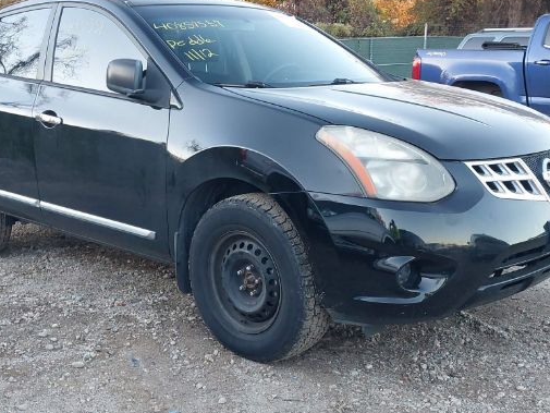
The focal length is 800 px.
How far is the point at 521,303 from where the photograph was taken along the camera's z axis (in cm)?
468

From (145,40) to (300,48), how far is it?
100 cm

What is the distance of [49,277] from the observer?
519cm

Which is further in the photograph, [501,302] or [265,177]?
[501,302]

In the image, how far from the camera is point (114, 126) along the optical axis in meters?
4.25

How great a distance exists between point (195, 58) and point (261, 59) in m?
0.44

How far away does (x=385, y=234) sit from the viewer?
3.32 meters

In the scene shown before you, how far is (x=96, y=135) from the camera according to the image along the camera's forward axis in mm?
4334

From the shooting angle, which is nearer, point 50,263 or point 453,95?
point 453,95

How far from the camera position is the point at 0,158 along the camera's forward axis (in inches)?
198

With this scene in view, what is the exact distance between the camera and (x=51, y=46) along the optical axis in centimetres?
480

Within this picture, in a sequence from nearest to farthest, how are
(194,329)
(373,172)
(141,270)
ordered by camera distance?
(373,172) → (194,329) → (141,270)

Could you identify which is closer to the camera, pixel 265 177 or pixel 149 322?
pixel 265 177

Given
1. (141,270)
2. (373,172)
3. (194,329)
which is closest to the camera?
(373,172)

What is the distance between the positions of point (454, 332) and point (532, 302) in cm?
76

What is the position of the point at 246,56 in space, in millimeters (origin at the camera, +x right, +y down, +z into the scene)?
(-158, -828, 4467)

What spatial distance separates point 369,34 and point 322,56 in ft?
76.8

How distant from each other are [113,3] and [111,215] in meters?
1.18

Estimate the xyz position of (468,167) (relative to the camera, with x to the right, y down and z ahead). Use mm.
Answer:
(823, -165, 3445)

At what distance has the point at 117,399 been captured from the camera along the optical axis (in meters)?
3.47

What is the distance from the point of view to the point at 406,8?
30334 mm

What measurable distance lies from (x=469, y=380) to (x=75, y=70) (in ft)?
9.03

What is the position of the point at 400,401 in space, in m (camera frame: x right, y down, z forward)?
(0.55, 0.85, 3.47)
